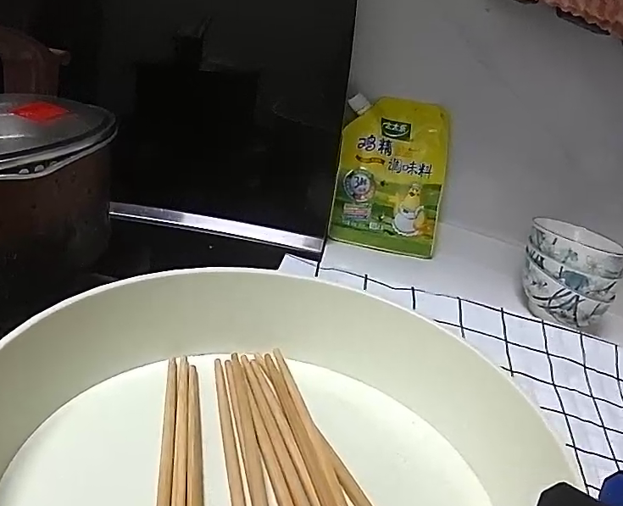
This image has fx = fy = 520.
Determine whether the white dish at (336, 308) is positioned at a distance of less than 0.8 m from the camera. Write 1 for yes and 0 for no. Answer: 1
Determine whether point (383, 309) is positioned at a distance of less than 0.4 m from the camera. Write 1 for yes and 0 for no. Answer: 1
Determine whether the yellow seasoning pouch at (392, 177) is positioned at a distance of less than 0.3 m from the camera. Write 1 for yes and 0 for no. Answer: 0
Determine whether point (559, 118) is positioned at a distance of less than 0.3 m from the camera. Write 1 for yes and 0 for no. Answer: 0
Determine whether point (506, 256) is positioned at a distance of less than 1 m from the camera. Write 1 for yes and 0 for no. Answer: 1
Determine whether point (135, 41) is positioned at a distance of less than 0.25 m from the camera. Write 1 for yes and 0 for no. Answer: 0
